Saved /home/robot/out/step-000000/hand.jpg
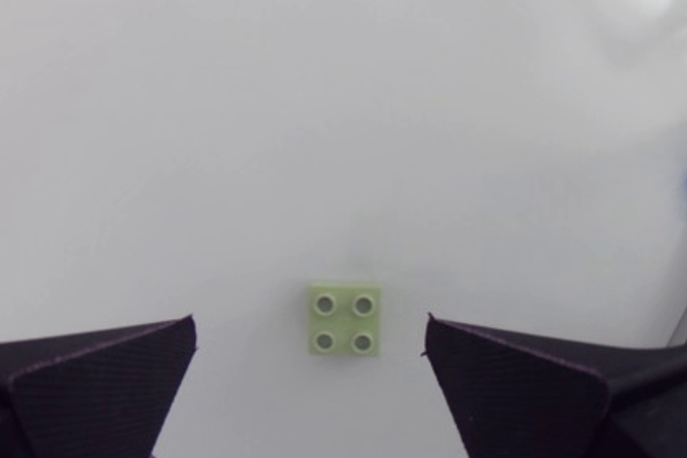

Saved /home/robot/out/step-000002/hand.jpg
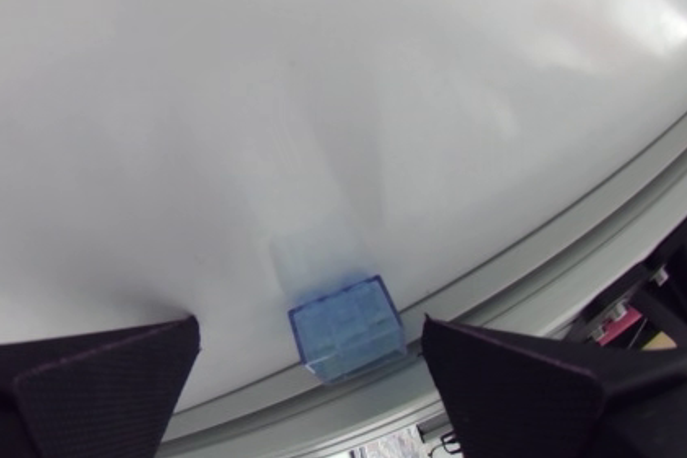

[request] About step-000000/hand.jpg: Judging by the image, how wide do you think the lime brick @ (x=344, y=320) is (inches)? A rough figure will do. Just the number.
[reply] 1
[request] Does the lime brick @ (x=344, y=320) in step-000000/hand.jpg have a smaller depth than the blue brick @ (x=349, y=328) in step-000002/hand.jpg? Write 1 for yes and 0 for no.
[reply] 0
